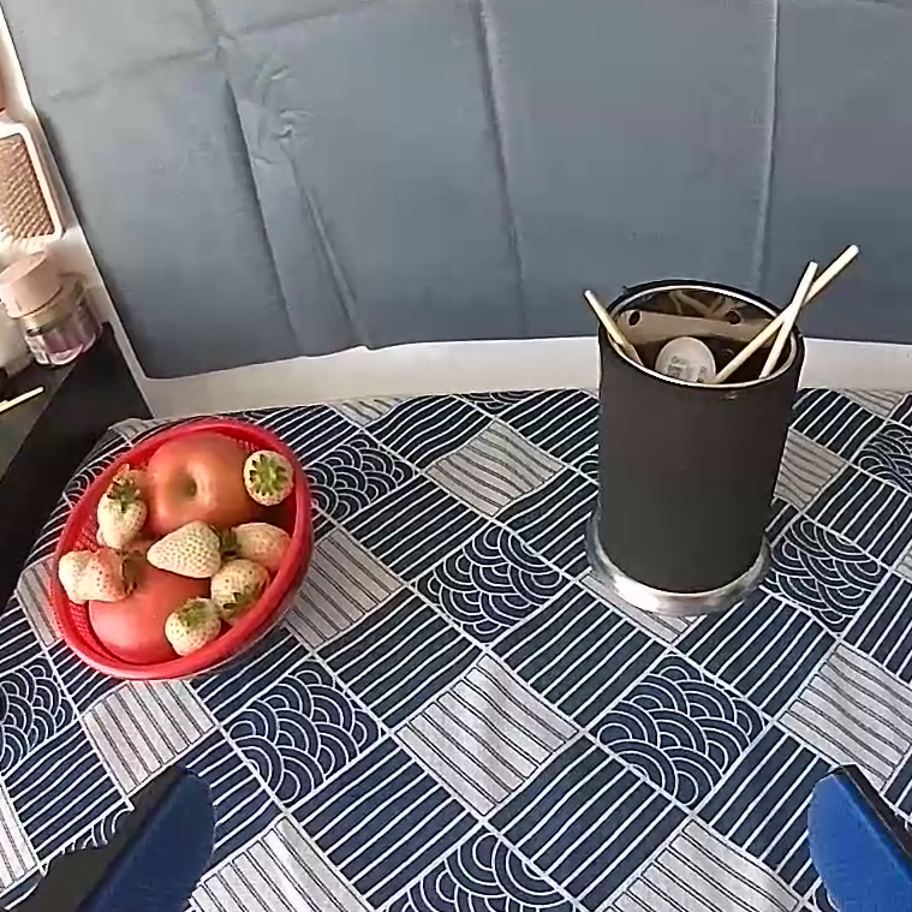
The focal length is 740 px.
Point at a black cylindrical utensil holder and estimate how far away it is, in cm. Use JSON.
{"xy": [686, 458], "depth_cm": 35.3}
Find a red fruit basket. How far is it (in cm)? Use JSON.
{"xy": [72, 615], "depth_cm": 39.7}
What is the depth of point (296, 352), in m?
0.640
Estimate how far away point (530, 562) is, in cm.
47.0
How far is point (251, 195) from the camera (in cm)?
51.6
